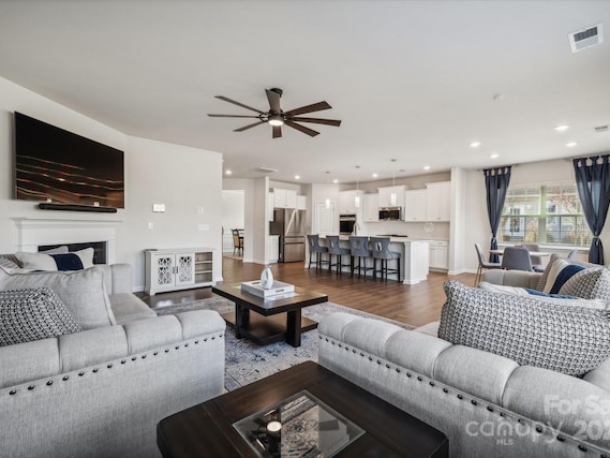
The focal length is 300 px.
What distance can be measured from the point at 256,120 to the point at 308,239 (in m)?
4.30

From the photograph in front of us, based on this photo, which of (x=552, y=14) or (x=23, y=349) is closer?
(x=23, y=349)

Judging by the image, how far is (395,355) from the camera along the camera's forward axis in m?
1.12

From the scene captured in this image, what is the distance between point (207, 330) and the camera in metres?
1.47

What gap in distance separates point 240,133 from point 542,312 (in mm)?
4356

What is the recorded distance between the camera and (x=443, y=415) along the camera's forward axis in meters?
0.97

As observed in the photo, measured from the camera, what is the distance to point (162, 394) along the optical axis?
4.30 ft

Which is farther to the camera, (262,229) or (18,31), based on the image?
(262,229)

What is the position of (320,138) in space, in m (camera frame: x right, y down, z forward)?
(0.25, -1.47, 4.82)

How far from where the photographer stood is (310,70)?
8.89ft

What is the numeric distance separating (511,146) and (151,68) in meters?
5.54

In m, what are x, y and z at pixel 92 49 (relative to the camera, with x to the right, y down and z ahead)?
(-1.74, -1.47, 2.47)

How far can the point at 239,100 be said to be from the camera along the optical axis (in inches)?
132

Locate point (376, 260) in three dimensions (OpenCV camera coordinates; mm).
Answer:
(1646, 711, 6728)

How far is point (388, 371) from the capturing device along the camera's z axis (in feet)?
3.71

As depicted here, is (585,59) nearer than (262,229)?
Yes

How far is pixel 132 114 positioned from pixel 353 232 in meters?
6.87

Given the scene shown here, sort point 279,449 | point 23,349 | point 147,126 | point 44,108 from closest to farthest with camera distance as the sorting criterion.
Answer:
1. point 279,449
2. point 23,349
3. point 44,108
4. point 147,126

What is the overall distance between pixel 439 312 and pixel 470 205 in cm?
459

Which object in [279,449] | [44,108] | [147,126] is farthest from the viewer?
[147,126]

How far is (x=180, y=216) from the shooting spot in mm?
5419

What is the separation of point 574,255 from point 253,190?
7.34 meters

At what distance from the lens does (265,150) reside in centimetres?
557
